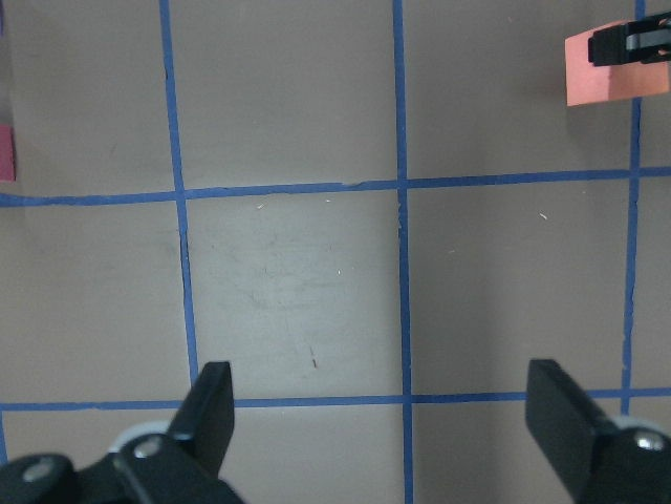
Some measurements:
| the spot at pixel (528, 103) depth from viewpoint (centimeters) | 50.3 |
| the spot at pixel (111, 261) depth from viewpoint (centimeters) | 54.3 |
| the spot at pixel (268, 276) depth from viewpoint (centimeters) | 53.8 |
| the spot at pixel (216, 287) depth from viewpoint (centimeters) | 54.2 |
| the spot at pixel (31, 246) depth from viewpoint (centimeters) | 54.4 |
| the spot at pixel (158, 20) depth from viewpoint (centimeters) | 50.7 |
